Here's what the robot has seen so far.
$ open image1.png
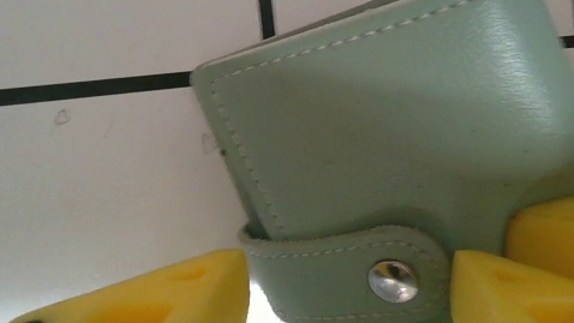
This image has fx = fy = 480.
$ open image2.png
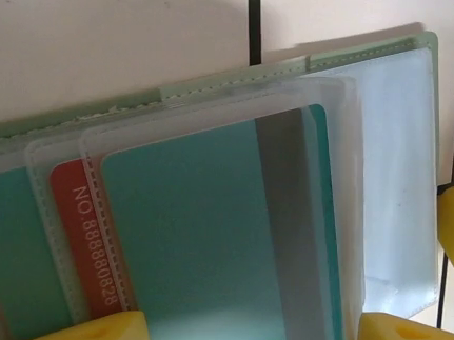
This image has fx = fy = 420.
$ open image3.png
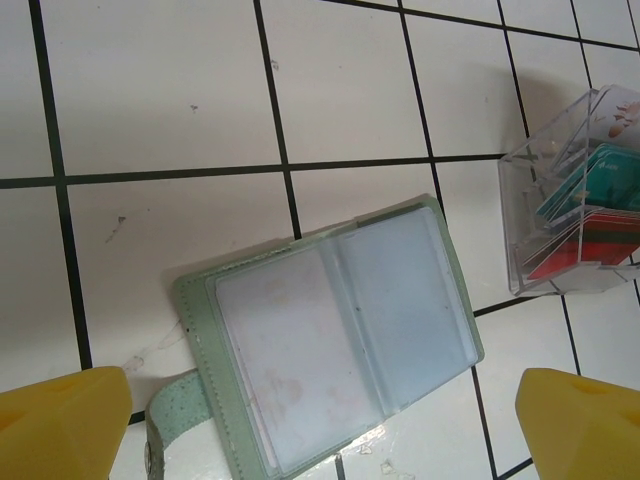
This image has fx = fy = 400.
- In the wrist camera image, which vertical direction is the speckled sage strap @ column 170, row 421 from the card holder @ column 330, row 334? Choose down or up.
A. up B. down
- B
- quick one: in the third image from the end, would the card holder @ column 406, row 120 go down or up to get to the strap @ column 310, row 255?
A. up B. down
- B
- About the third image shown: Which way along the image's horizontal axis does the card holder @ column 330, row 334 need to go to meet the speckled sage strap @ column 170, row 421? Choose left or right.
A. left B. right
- A
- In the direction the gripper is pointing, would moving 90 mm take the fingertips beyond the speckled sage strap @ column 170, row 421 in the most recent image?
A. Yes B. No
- A
